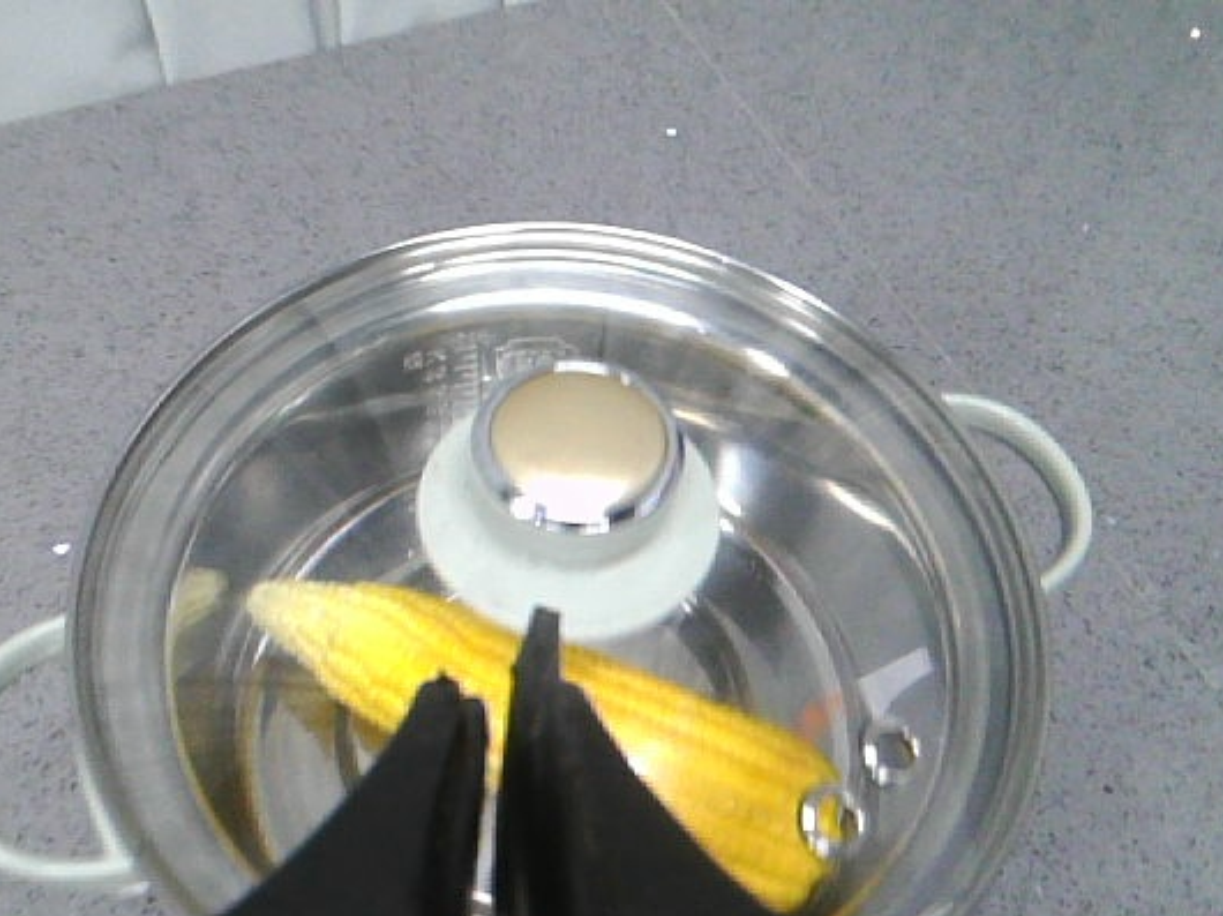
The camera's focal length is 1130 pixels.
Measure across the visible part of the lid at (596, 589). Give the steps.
True size ≈ 23.8 cm
Opposite edges: (92, 540), (1042, 634)
Size in pixels = √((1042 - 92)² + (634 - 540)²) = 955 px
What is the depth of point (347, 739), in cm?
32.7
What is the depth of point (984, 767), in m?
0.264
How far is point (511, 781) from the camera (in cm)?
11.8
